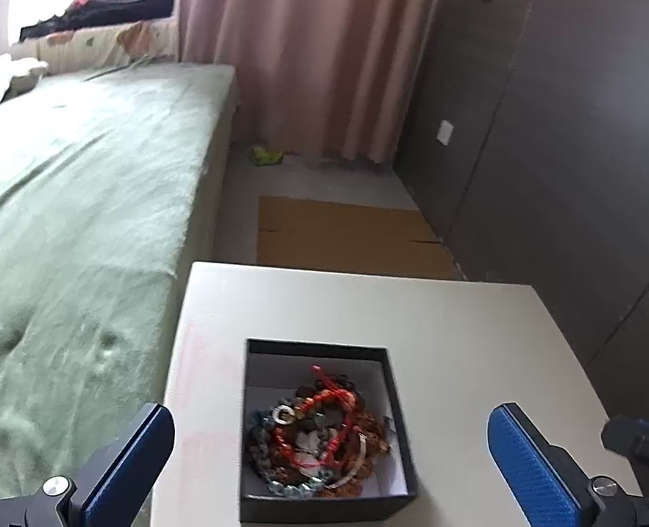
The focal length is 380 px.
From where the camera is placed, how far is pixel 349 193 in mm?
1564

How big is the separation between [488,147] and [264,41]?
981 mm

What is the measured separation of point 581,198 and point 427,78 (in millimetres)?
1029

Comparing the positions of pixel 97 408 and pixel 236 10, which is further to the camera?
pixel 236 10

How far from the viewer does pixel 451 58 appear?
128.6 cm

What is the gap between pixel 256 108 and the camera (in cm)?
153.9

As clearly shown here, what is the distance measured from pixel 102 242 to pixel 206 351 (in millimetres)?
214

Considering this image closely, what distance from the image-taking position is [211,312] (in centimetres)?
33.7

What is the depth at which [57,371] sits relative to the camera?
249mm

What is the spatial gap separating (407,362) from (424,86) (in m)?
1.529

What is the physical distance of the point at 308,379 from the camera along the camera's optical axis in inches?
10.81

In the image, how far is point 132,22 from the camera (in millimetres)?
1256

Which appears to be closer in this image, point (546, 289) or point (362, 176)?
point (546, 289)

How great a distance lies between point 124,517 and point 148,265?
34.8 centimetres

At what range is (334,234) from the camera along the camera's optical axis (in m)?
1.298

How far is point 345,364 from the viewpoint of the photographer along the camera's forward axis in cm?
26.3

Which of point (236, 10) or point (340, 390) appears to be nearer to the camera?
point (340, 390)

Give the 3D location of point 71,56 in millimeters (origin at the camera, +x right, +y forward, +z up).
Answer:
(-1153, 1239, 983)

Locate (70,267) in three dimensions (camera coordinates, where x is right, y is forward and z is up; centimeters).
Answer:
(-28.0, 34.6, 0.1)

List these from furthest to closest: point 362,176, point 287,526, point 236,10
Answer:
1. point 362,176
2. point 236,10
3. point 287,526

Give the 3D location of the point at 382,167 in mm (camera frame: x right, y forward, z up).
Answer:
(291, 1852, 488)

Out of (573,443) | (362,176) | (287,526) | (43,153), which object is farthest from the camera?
(362,176)

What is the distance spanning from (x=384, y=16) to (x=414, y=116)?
1.621 feet
